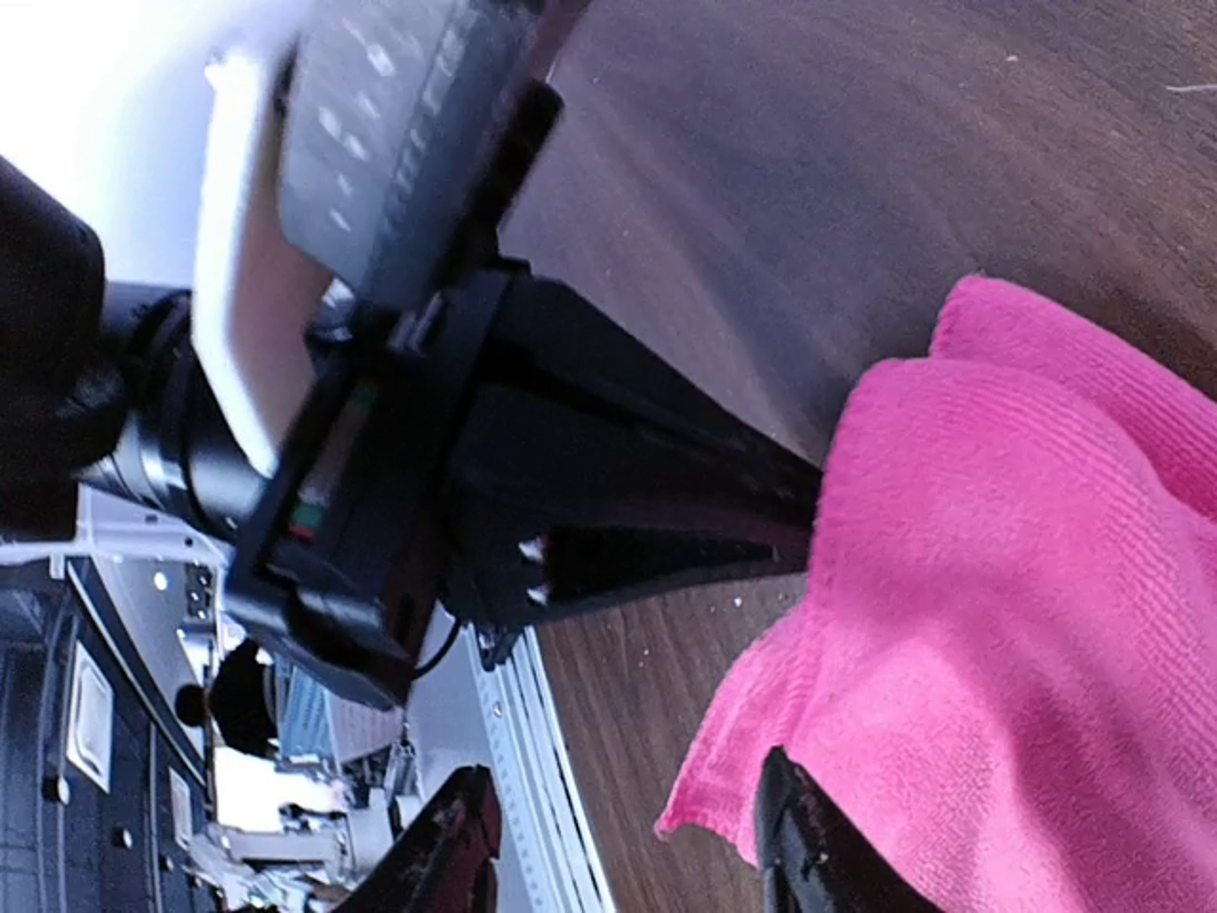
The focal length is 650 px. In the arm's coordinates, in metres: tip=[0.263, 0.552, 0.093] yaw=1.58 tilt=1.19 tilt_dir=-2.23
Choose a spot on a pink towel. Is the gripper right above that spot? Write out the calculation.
Pink towel: pixel (991, 674)
Spot straight below the gripper: (864, 740)
Error right in the image ≈ 0.029 m
Error up in the image ≈ 0.015 m
Image right, in the arm's axes = (cos(yaw), sin(yaw)) = (cos(1.58), sin(1.58)) = (-0.009, 1.000)
Image up, in the arm's axes = (-sin(yaw), cos(yaw)) = (-1.000, -0.009)
Move = error right × image right + error up × image up = 0.029 × (-0.009, 1.000) + 0.015 × (-1.000, -0.009) = (-0.015, 0.029) m
New position = tip + move = (0.263, 0.552) + (-0.015, 0.029) = (0.248, 0.581) m
Distance to move = √((-0.015)² + 0.029²) = 0.033 m
Lined up (within 0.02 m)? 0.033 ≥ 0.02, so no
